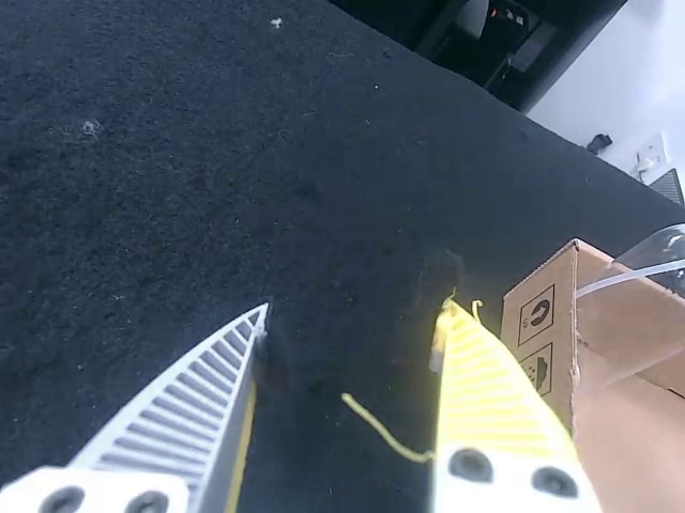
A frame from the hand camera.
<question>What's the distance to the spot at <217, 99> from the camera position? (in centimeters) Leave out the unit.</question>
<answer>26.1</answer>
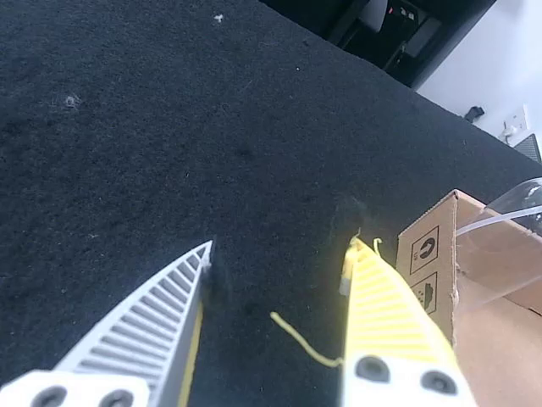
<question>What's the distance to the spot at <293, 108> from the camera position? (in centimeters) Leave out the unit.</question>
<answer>28.4</answer>
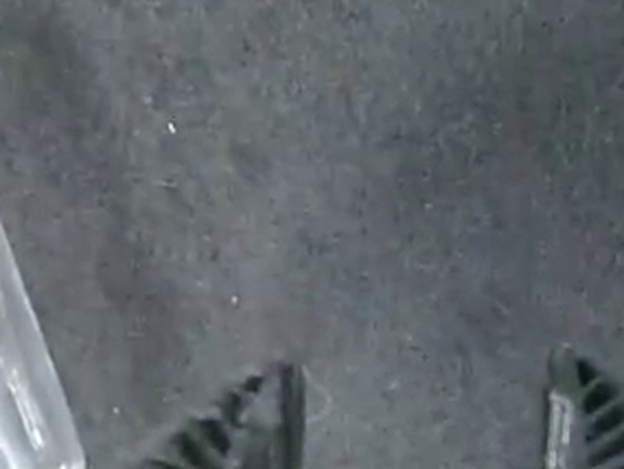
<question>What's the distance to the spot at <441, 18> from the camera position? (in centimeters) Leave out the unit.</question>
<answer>16.4</answer>
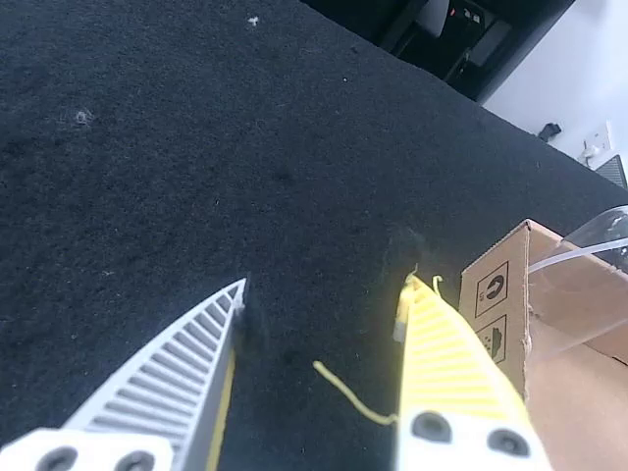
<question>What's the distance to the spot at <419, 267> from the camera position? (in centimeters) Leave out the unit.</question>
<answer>24.0</answer>
